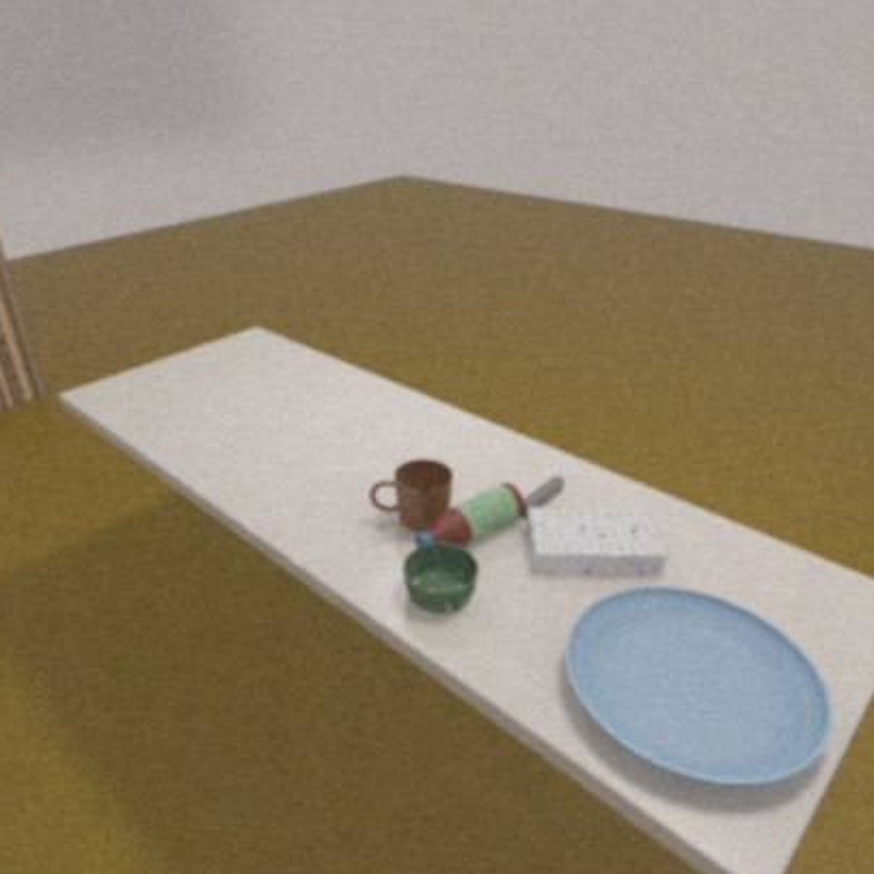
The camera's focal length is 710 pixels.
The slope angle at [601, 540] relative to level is 0°.
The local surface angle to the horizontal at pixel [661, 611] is 29°.
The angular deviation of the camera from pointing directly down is 60°.
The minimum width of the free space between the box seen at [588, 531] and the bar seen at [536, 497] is 2 cm.
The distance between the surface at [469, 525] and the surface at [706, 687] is 36 cm.
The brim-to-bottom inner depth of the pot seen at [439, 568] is 4 cm.
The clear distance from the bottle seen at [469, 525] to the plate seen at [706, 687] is 20 cm.
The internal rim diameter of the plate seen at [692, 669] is 27 cm.
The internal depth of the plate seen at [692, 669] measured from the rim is 3 cm.
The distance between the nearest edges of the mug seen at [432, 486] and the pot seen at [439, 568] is 7 cm.
